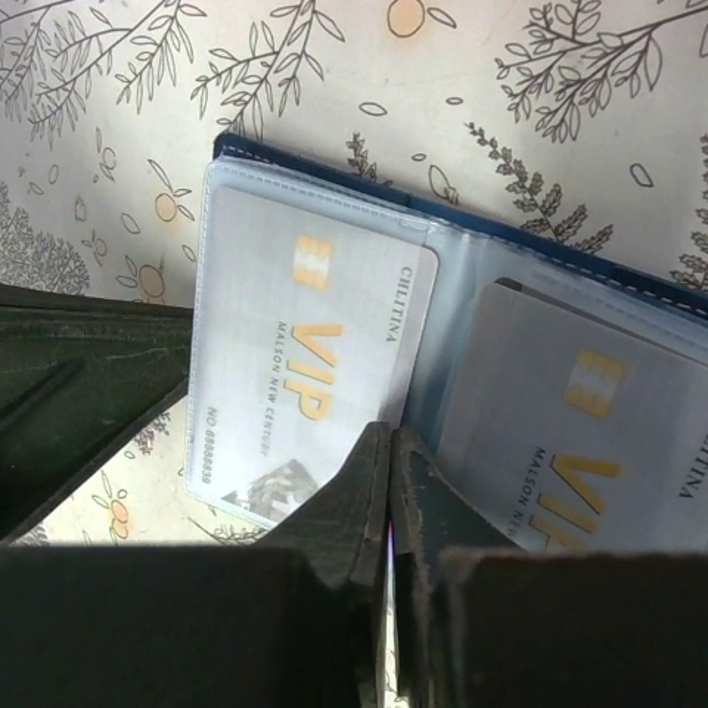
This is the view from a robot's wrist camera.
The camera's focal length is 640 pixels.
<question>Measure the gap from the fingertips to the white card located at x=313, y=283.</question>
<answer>40 millimetres</answer>
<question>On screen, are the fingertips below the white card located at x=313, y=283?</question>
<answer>yes</answer>
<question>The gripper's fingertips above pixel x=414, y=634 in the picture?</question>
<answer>yes</answer>
